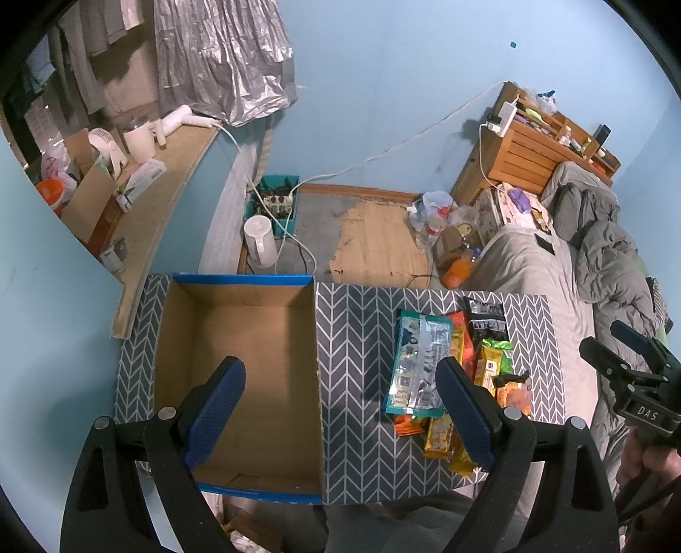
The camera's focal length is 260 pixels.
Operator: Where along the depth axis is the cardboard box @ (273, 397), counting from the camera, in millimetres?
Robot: 374mm
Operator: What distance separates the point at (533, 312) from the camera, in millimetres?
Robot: 492mm
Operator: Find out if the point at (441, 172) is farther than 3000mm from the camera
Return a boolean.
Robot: False
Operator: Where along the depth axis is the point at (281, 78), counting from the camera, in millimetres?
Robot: 681mm
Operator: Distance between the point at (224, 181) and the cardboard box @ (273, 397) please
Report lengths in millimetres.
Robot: 863mm
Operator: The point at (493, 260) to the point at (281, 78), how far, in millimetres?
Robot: 1153mm
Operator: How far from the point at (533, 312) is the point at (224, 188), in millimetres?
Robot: 1110mm
